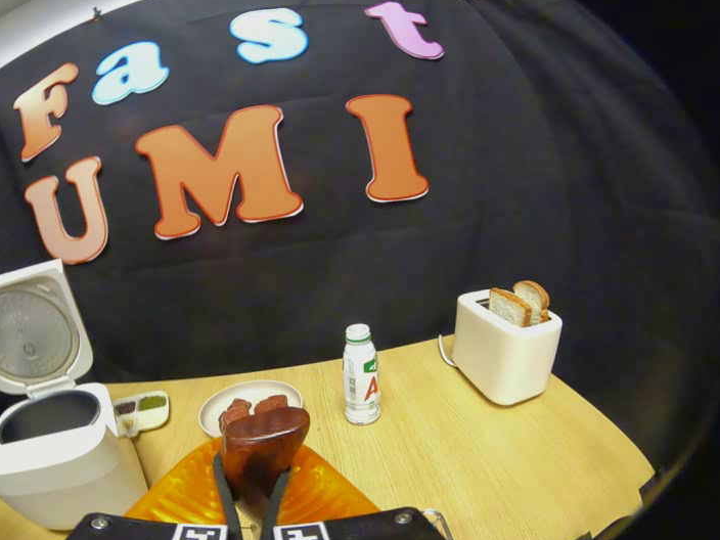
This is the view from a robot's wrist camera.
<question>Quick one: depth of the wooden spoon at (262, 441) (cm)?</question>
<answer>approx. 8.3 cm</answer>
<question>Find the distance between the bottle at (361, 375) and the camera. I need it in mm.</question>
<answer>approx. 476 mm</answer>
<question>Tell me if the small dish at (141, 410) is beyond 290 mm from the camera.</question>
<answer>yes</answer>
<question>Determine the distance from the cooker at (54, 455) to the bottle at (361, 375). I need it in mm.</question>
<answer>approx. 433 mm</answer>
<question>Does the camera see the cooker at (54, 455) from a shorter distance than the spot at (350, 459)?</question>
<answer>yes</answer>
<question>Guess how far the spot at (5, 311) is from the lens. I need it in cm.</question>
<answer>approx. 26.4 cm</answer>
